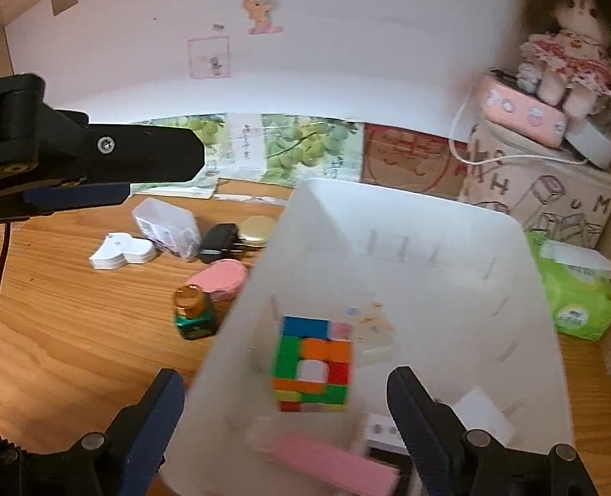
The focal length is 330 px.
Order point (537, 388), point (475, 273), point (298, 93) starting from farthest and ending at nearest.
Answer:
point (298, 93)
point (475, 273)
point (537, 388)

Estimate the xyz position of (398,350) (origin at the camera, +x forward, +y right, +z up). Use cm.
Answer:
(28.5, 8.7, -9.3)

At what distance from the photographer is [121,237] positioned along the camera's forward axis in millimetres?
384

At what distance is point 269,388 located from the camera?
253 millimetres

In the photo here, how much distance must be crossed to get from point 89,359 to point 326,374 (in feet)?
0.799

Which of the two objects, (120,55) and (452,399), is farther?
(120,55)

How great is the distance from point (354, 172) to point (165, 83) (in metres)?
0.346

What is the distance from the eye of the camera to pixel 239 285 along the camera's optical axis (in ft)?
1.070

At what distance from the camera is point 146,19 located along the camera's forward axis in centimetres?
39.0

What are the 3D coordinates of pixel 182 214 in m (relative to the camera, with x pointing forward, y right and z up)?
(0.346, -0.134, 0.039)

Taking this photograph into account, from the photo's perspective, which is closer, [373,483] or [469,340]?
[373,483]

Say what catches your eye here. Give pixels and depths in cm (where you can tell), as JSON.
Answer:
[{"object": "patterned box", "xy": [543, 196], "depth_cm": 29.7}, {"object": "doll", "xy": [570, 52]}, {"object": "cube", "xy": [311, 364], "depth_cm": 21.3}, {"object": "gold cap", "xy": [194, 313], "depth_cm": 27.2}, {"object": "pink bar", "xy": [335, 466], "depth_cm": 17.0}, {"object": "bin", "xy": [389, 196], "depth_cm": 32.9}]

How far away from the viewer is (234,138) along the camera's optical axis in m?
0.511

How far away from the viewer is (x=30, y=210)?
113 mm

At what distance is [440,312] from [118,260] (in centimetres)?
37.8

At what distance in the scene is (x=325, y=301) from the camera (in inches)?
12.89

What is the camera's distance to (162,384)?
0.088 m

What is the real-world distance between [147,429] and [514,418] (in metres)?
0.267
